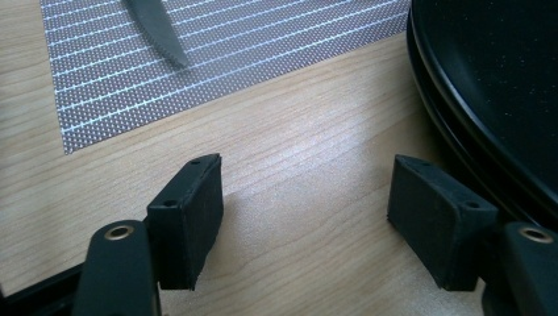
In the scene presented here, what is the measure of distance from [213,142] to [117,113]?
0.156 ft

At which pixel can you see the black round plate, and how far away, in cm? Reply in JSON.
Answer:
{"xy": [500, 86], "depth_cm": 10.9}

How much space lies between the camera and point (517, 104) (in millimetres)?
105

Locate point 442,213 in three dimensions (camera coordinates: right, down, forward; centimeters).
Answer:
(4.0, 1.3, 6.9)

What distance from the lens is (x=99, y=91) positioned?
135 millimetres

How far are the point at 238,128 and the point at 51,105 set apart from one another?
8.8cm

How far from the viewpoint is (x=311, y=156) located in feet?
0.388

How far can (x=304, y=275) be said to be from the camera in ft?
0.312

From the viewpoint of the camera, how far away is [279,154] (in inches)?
4.66

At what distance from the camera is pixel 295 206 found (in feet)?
0.352

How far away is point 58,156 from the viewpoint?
4.61 inches

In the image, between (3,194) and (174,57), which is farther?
(174,57)

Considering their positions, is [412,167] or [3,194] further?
[3,194]

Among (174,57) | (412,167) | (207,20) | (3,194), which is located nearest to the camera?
(412,167)

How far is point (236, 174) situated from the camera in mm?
114

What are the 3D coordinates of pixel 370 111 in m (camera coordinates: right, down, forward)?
(0.041, -0.022, 0.130)

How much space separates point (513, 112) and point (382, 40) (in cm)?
7.7

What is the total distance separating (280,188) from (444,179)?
5.6cm
